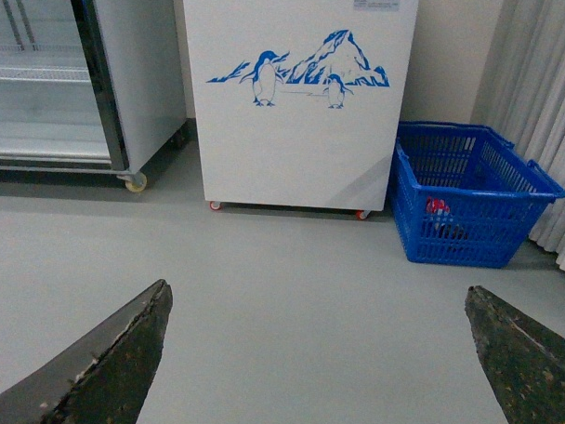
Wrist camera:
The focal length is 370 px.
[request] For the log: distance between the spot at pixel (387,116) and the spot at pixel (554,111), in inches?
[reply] 16.6
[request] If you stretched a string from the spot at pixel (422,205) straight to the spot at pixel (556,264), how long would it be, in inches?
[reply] 15.8
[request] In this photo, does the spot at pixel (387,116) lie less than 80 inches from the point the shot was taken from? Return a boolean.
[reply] true
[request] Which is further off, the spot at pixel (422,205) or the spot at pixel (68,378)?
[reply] spot at pixel (422,205)
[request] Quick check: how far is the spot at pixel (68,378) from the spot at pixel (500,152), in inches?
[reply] 46.9
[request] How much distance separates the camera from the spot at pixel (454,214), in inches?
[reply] 32.9
